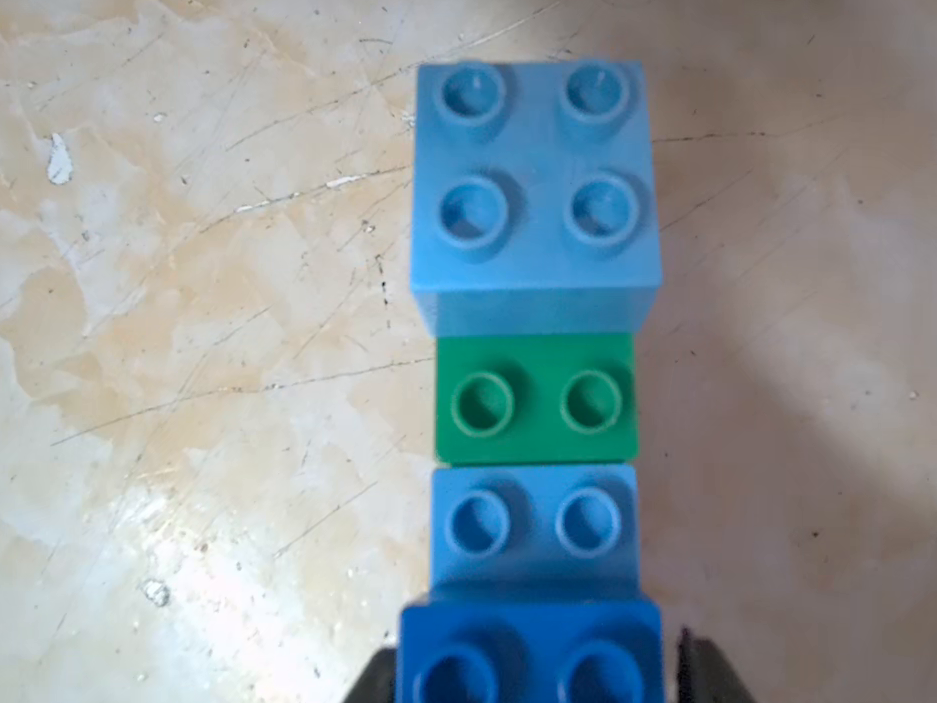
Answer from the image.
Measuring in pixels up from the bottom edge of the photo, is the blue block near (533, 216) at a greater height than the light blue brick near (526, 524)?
yes
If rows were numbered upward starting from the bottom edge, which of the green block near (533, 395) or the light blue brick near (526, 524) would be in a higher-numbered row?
the green block
